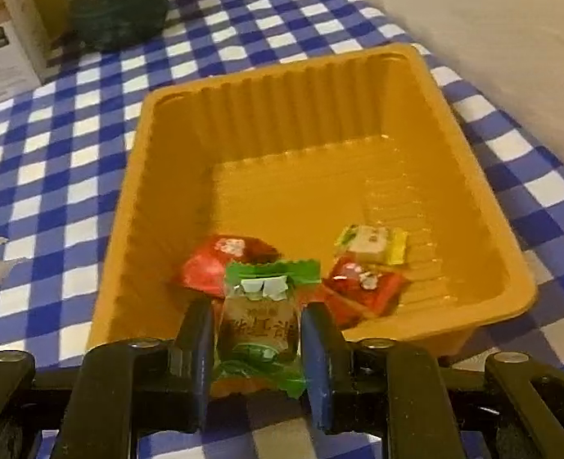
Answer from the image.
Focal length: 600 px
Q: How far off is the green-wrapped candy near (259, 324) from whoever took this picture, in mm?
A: ~141 mm
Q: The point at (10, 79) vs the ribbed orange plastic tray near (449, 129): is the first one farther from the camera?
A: Yes
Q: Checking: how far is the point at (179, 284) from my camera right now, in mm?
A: ~375 mm
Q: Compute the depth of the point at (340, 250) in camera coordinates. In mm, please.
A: ~384 mm
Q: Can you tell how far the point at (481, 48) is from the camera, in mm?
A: ~471 mm
